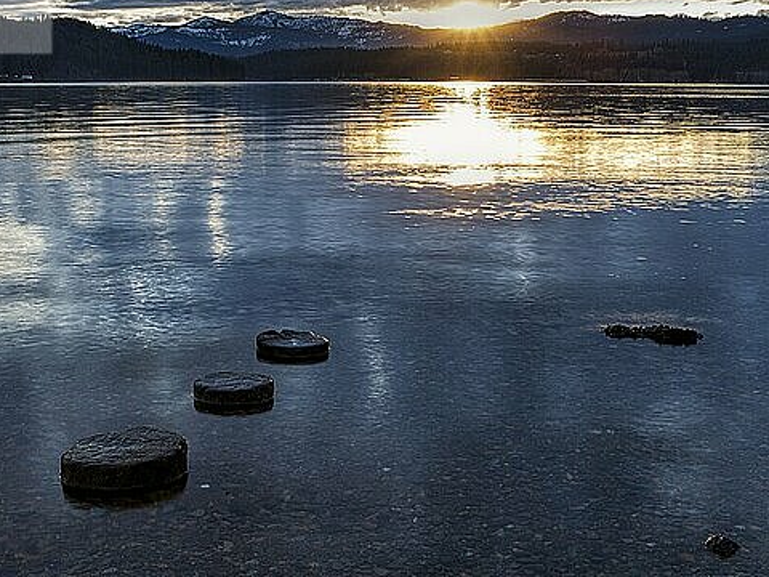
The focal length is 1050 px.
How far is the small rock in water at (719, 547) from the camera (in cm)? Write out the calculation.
Edges: (706, 537), (736, 554)
Actual size ≈ 21.4 cm
Size in the image = √((736 − 706)² + (554 − 537)²) = 34 px
Depth = focal length × actual size / size in the image = 1050 × 21.4 / 34 = 660.9 cm
